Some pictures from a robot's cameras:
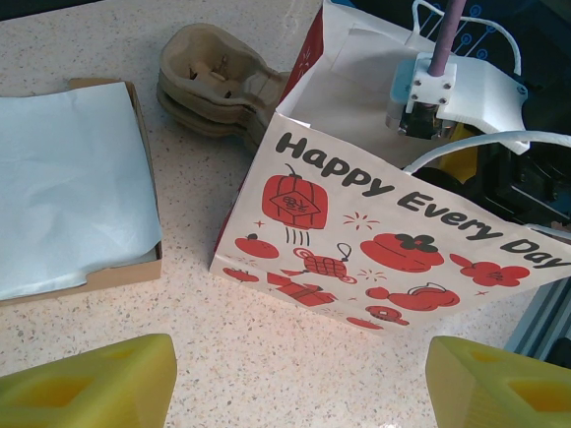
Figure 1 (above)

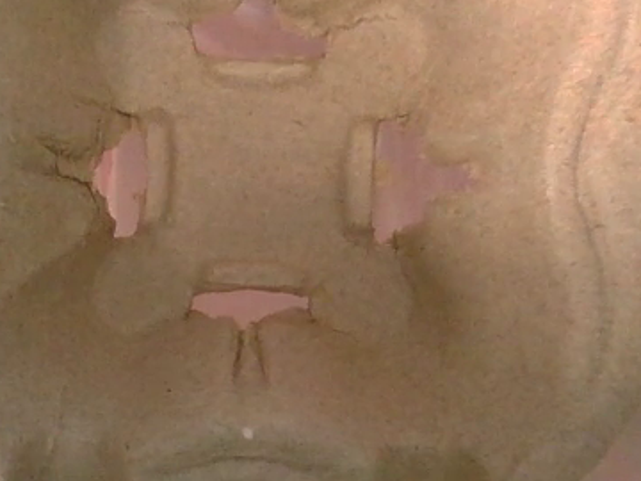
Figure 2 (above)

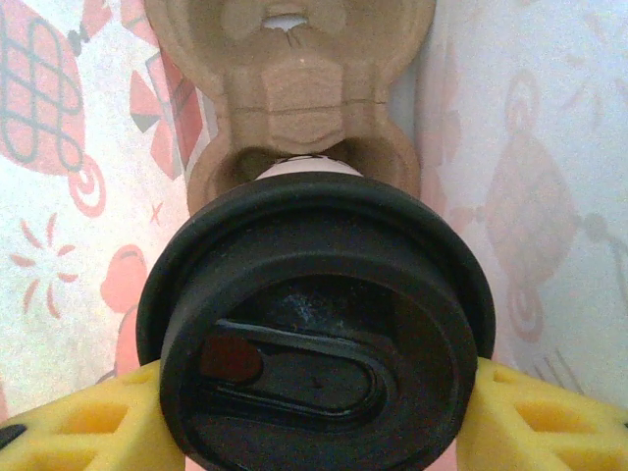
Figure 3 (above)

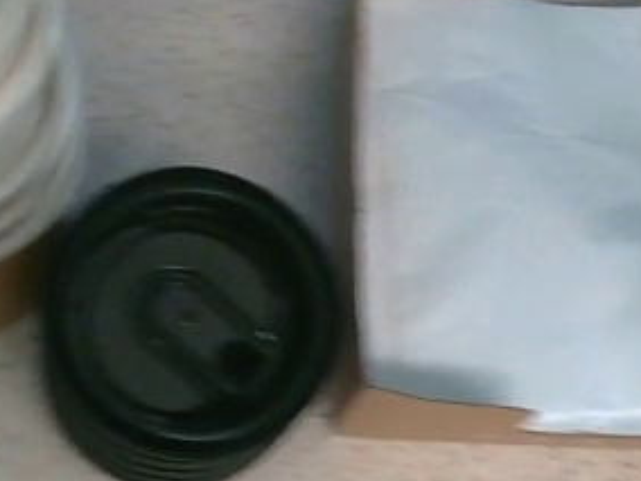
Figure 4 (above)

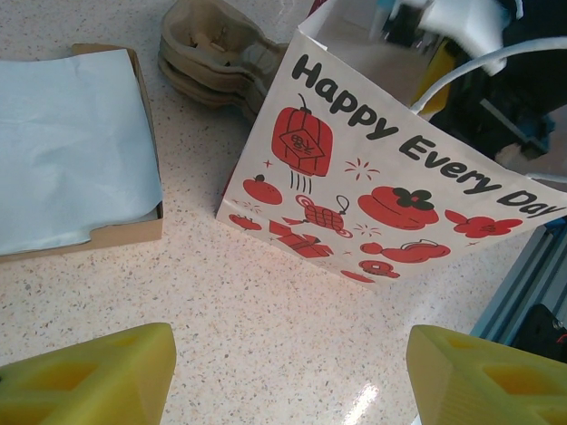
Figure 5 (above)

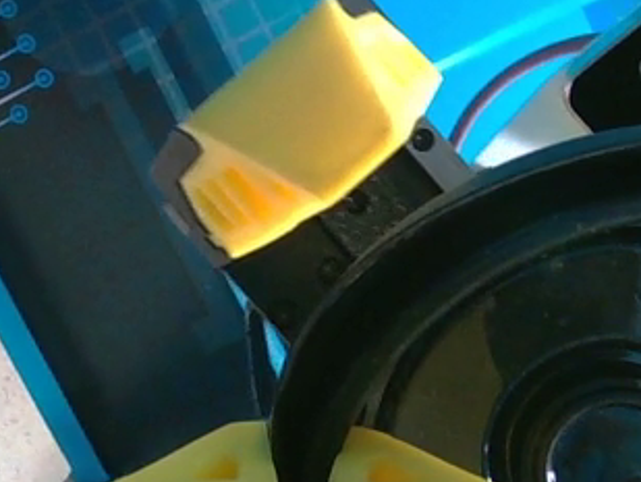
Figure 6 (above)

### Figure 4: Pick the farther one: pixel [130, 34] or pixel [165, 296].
Probably pixel [130, 34].

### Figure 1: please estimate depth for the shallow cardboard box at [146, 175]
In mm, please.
Maybe 387 millimetres.

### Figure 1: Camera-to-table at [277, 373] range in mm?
The camera is 383 millimetres from the table at [277, 373].

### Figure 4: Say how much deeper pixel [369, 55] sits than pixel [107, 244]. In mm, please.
101 millimetres, approximately.

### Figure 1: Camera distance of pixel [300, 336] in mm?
Maybe 407 millimetres.

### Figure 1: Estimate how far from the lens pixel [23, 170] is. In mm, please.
Roughly 362 millimetres.

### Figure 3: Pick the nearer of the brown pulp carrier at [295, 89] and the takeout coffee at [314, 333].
The nearer one is the takeout coffee.

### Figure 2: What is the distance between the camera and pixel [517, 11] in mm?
Approximately 101 millimetres.

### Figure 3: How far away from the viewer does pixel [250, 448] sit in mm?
Maybe 85 millimetres.

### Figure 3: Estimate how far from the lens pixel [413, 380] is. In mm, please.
Pixel [413, 380] sits about 82 millimetres away.

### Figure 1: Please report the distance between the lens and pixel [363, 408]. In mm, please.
Its depth is about 392 millimetres.

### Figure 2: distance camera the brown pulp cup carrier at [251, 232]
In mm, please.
Looks like 118 millimetres.

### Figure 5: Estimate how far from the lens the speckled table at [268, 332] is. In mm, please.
The speckled table at [268, 332] sits about 372 millimetres away.

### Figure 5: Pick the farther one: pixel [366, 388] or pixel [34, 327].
Pixel [366, 388] is more distant.

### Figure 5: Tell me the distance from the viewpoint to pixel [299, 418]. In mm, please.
I'd say 347 millimetres.

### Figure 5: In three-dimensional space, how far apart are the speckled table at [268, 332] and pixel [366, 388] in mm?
Approximately 124 millimetres.

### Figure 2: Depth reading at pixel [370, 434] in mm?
The camera is 95 millimetres from pixel [370, 434].

